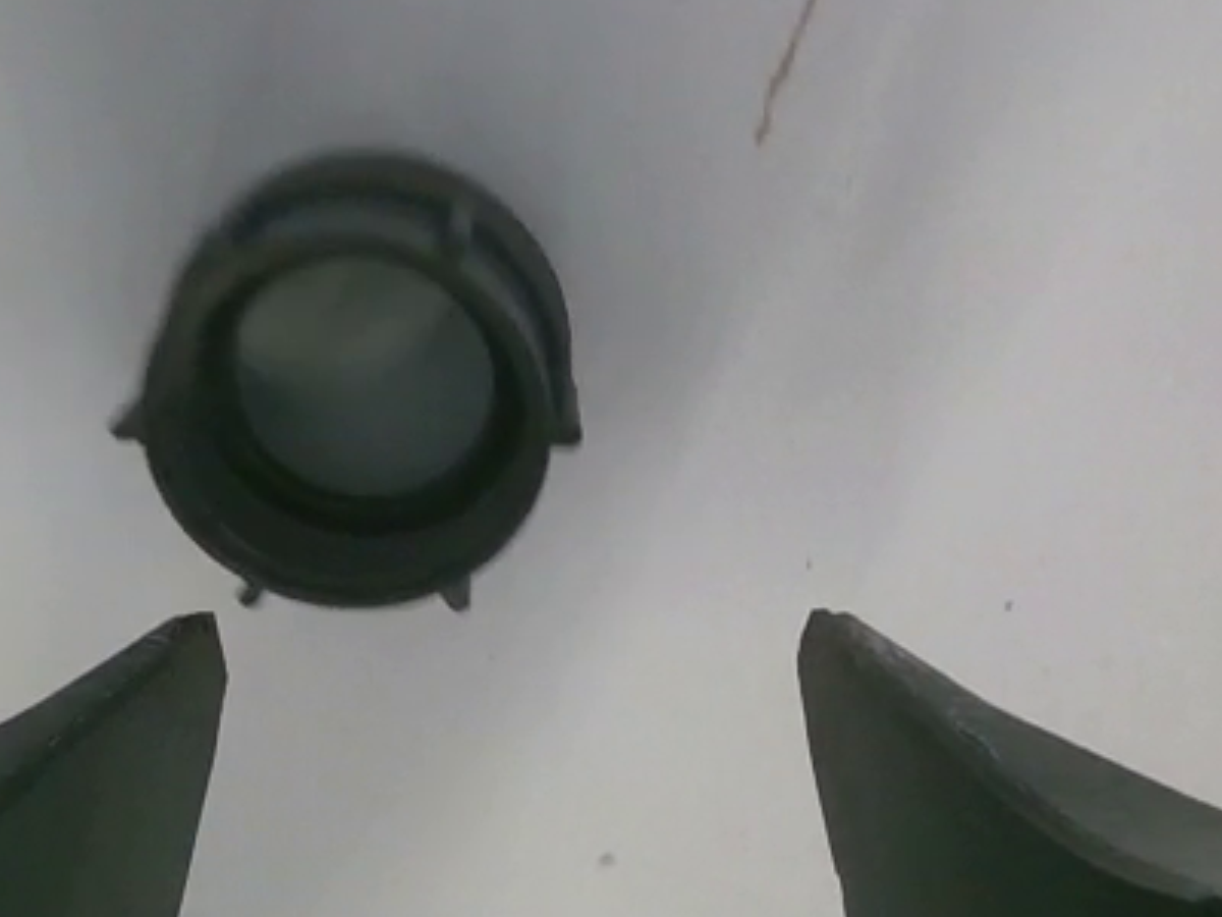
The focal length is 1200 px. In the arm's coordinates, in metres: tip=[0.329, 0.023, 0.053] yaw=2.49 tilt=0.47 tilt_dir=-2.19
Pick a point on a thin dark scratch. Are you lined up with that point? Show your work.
Thin dark scratch: pixel (780, 74)
Going straight down, the gripper lands at: (512, 540)
Offset right in the image ~ 0.035 m
Offset up in the image ~ 0.061 m
Image right, in the arm's axes = (cos(yaw), sin(yaw)) = (cos(2.49), sin(2.49)) = (-0.795, 0.606)
Image up, in the arm's axes = (-sin(yaw), cos(yaw)) = (-0.606, -0.795)
Move = offset right * image right + offset up * image up = 0.035 * (-0.795, 0.606) + 0.061 * (-0.606, -0.795) = (-0.065, -0.027) m
Goal = tip + move = (0.329, 0.023) + (-0.065, -0.027) = (0.264, -0.004) m
Distance to move = sqrt((-0.065)**2 + (-0.027)**2) = 0.070 m
Lined up (within 0.02 m)? 0.070 >= 0.02, so no
